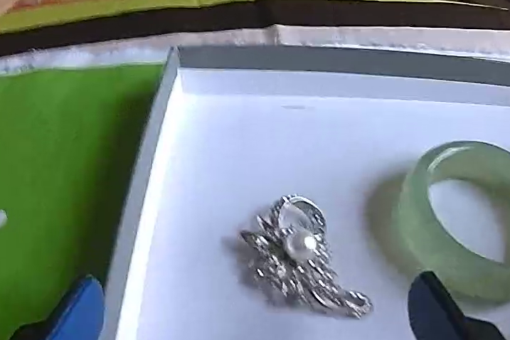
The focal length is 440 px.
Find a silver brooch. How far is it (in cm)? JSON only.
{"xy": [291, 267], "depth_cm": 16.3}
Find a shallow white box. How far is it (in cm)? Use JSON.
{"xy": [244, 125], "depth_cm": 22.0}
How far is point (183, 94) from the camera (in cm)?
22.7
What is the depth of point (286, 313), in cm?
15.1
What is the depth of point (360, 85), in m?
0.235
